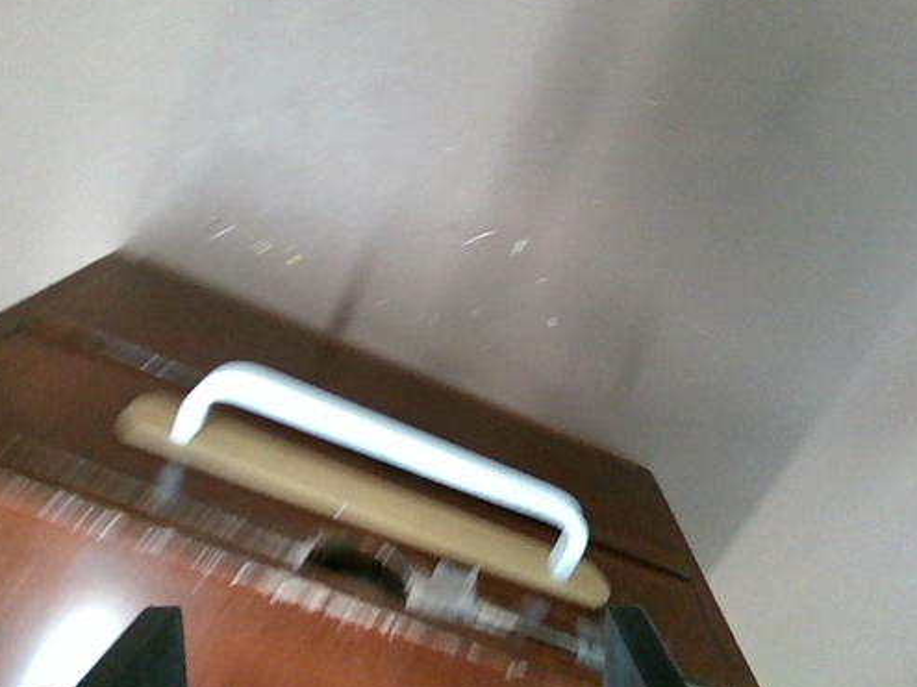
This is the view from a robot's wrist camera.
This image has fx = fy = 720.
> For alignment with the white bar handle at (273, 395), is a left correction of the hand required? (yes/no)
Yes
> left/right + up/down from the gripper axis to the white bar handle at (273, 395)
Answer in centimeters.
Left: 5.0 centimeters and up: 4.2 centimeters
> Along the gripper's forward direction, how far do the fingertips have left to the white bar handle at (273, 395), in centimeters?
~10.3 centimeters
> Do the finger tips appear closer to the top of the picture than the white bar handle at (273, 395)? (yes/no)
No
